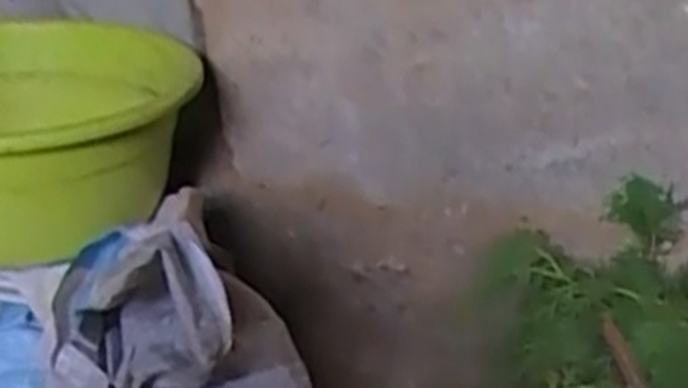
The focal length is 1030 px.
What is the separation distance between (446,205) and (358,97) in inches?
6.50

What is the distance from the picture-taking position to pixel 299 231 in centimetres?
130.9

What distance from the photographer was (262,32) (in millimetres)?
1184

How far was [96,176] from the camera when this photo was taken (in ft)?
3.654

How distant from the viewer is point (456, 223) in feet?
3.880

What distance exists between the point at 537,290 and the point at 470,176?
23.4 cm

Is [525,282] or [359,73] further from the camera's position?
[359,73]

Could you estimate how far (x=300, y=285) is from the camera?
1.333 meters

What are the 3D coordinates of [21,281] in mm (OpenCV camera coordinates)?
(-342, 96, 1159)

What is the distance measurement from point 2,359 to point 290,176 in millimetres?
391

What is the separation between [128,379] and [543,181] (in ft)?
1.566

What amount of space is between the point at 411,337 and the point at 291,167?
259 mm

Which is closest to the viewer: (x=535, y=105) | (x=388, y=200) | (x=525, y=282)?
(x=525, y=282)

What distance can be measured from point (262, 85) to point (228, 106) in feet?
0.173

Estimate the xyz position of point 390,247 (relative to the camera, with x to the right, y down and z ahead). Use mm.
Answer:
(56, 64, 1235)

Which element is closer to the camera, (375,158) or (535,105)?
(535,105)

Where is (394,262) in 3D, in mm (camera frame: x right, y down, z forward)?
(60, 82, 1224)

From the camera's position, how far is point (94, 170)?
111.7cm

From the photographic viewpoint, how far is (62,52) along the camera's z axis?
4.593ft

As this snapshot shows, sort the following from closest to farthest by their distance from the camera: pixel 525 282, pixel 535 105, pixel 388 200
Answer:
pixel 525 282
pixel 535 105
pixel 388 200

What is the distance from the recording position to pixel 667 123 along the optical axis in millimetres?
1044

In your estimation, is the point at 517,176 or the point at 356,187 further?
the point at 356,187

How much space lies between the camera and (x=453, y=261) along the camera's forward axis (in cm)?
116.9
